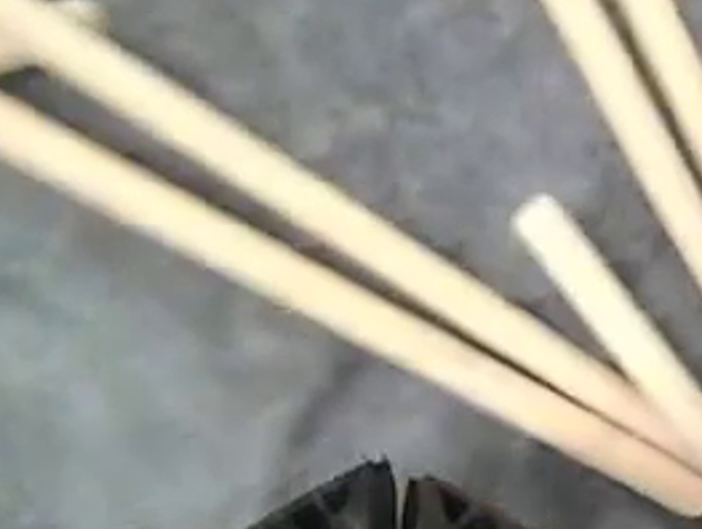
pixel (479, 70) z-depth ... 146 mm.
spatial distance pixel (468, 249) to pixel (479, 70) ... 22 mm.
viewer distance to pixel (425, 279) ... 144 mm.
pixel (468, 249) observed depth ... 147 mm.
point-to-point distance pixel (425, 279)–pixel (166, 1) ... 43 mm.
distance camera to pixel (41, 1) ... 139 mm.
